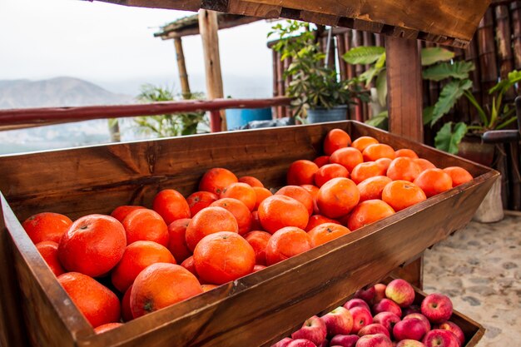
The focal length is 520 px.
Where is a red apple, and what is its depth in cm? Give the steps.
Position in the image: (409, 329)
Endpoints: (393, 332), (424, 327)
Size in pixels = sqrt((424 - 393)^2 + (332 - 327)^2) = 31 px
Actual size: about 6.1 cm
Distance from the camera = focal length * actual size / size in pixels = 520 * 6.1 / 31 = 102.3 cm
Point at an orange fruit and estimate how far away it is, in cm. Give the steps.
Position in the image: (161, 288)
Endpoints: (131, 299), (195, 276)
Size in pixels = sqrt((195 - 131)^2 + (299 - 276)^2) = 68 px
Actual size: about 8.6 cm
Distance from the camera = focal length * actual size / size in pixels = 520 * 8.6 / 68 = 65.8 cm
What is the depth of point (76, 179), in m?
0.891
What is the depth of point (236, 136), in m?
1.077
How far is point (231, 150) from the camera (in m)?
1.075
